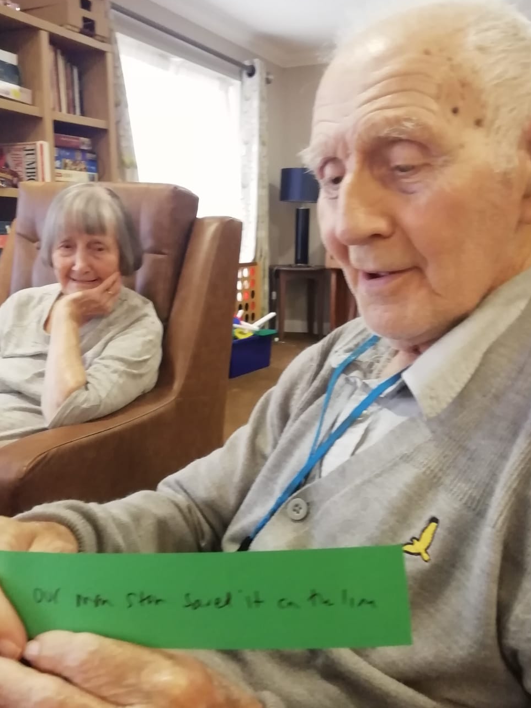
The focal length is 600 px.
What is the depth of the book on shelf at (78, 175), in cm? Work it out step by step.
Edge pixels: (54, 175), (98, 177)
Real size ≈ 21.4 cm
Size in the image = √((98 − 54)² + (177 − 175)²) = 44 px
Distance from the camera = focal length × real size ÷ size in the image = 600 × 21.4 ÷ 44 = 291.8 cm
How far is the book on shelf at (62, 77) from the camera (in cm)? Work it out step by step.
Edge pixels: (60, 50), (63, 113)
Real size ≈ 30.5 cm
Size in the image = √((63 − 60)² + (113 − 50)²) = 63 px
Distance from the camera = focal length × real size ÷ size in the image = 600 × 30.5 ÷ 63 = 290.5 cm
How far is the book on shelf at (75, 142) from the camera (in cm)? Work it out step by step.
Edge pixels: (54, 140), (92, 143)
Real size ≈ 19.2 cm
Size in the image = √((92 − 54)² + (143 − 140)²) = 38 px
Distance from the camera = focal length × real size ÷ size in the image = 600 × 19.2 ÷ 38 = 303.2 cm
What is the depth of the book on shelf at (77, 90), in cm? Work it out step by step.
Edge pixels: (76, 66), (78, 115)
Real size ≈ 25.2 cm
Size in the image = √((78 − 76)² + (115 − 66)²) = 49 px
Distance from the camera = focal length × real size ÷ size in the image = 600 × 25.2 ÷ 49 = 308.6 cm
